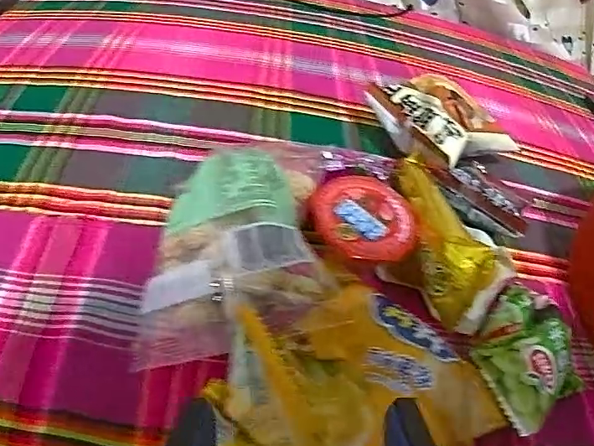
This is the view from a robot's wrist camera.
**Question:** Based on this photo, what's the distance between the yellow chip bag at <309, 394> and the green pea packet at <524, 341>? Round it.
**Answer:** ~0.10 meters.

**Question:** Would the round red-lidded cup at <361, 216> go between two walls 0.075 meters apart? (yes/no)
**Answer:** Yes.

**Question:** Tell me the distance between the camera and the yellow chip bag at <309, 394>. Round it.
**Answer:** ~0.17 meters.

